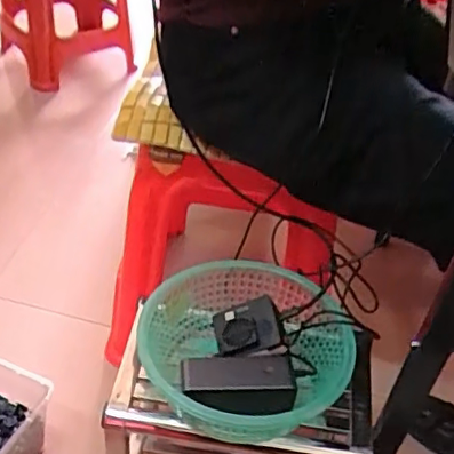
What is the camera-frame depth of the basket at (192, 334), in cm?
76.6
